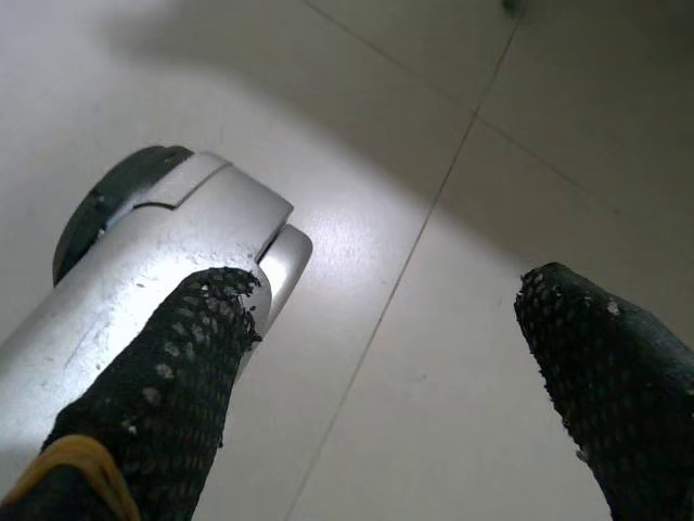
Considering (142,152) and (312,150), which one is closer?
(142,152)

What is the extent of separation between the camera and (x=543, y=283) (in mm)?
92

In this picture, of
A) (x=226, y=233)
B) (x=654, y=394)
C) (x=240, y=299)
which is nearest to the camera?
(x=654, y=394)

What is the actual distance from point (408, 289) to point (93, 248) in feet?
1.347

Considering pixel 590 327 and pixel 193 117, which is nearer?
pixel 590 327

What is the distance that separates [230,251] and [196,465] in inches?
3.76

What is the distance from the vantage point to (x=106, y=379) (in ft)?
0.207

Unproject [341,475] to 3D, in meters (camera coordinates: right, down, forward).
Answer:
(-0.009, 0.230, 0.469)

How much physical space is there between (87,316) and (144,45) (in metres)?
0.473

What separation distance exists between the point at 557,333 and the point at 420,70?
1.848 feet

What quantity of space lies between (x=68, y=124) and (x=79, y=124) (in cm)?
1.0

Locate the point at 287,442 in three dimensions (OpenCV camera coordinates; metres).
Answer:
(-0.063, 0.189, 0.456)

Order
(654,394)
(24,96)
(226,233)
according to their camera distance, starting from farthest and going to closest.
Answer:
(24,96)
(226,233)
(654,394)

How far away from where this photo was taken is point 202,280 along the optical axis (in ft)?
0.296

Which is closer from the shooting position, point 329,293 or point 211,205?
point 211,205

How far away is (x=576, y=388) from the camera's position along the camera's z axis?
0.080 meters

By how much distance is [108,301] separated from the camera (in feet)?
0.437

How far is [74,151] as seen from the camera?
45.6cm

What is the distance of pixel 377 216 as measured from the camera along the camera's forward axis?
532 mm

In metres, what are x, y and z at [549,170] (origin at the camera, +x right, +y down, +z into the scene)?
(0.275, -0.120, 0.610)

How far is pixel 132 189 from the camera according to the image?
6.32 inches

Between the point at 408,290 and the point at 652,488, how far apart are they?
463mm

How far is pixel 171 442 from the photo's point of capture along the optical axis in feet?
0.211
